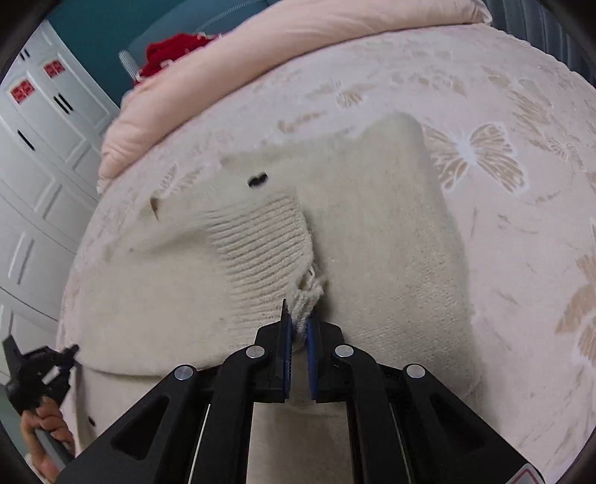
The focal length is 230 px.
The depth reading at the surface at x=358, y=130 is 21 centimetres.
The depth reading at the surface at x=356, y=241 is 13 centimetres.
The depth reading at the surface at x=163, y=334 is 17 centimetres.
